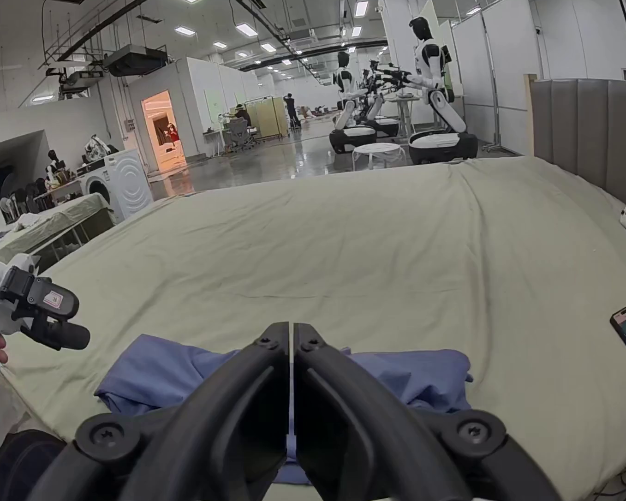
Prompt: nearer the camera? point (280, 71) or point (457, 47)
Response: point (457, 47)

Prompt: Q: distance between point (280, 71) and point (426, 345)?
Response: 28.7 ft

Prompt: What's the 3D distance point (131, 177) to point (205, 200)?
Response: 6.9 ft

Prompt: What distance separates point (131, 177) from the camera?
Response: 7.9 ft

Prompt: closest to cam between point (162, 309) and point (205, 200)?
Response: point (162, 309)

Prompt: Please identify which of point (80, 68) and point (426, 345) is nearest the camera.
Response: point (426, 345)

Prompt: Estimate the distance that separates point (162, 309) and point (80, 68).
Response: 27.4 ft

